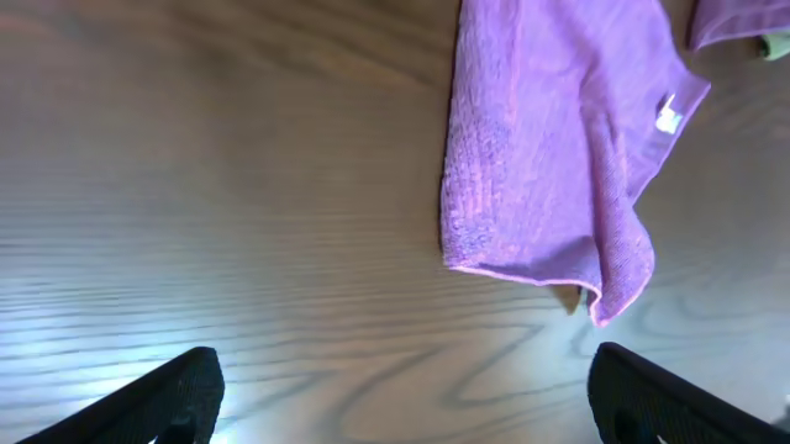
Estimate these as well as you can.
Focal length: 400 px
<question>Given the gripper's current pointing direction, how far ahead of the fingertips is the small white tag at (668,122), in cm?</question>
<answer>The small white tag at (668,122): 29.5 cm.</answer>
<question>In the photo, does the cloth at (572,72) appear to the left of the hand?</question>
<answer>No</answer>
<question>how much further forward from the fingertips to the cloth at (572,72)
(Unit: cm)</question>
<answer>Roughly 25.3 cm.</answer>
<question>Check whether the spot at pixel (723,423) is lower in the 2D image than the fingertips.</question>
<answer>Yes.</answer>
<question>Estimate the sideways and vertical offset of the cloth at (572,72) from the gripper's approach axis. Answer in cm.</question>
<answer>The gripper should go 13.2 cm to the right and 4.2 cm up.</answer>
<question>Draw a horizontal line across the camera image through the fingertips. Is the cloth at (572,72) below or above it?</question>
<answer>The cloth at (572,72) appears above the fingertips in the camera image.</answer>
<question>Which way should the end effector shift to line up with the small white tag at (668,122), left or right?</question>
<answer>Right, as far as I can tell.</answer>
